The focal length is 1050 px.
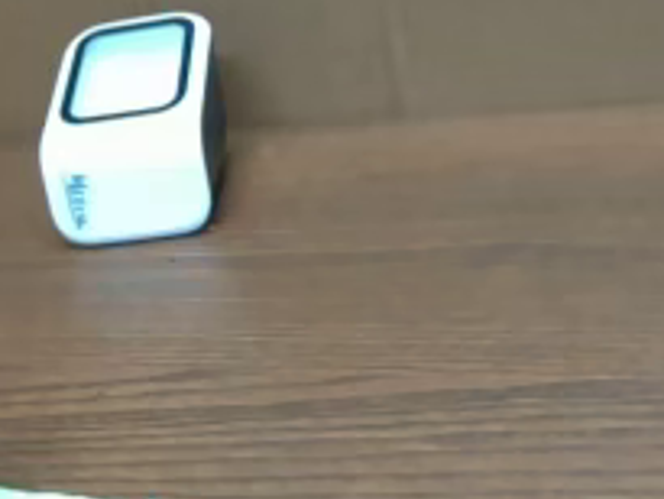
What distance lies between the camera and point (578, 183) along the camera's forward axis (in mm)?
532

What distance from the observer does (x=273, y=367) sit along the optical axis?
0.438 meters

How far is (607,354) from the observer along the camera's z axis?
0.413 metres

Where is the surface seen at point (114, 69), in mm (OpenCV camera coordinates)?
(-122, -100, 575)

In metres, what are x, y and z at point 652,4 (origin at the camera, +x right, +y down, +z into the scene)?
(0.171, -0.132, 0.575)

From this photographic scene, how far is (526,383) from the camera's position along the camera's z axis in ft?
1.328

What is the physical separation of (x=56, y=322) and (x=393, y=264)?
0.534ft

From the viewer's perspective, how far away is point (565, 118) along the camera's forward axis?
0.604m

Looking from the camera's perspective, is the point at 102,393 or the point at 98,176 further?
the point at 98,176

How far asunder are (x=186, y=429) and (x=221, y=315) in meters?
0.078

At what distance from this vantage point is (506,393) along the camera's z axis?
1.315ft

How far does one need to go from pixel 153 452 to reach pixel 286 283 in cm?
12.1

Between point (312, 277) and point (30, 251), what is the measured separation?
6.78 inches

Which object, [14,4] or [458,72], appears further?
[14,4]

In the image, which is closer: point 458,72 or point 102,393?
point 102,393

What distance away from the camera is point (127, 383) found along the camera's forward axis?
0.446 m

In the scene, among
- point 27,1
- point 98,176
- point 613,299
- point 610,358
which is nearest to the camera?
point 610,358

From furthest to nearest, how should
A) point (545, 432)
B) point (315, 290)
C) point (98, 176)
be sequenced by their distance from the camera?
point (98, 176) → point (315, 290) → point (545, 432)

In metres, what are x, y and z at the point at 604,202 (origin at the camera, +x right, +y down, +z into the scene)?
(0.128, -0.023, 0.512)

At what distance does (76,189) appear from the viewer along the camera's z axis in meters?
0.543

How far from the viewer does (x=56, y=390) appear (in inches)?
17.70

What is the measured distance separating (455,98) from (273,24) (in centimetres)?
11.9

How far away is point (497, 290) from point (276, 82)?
253 millimetres
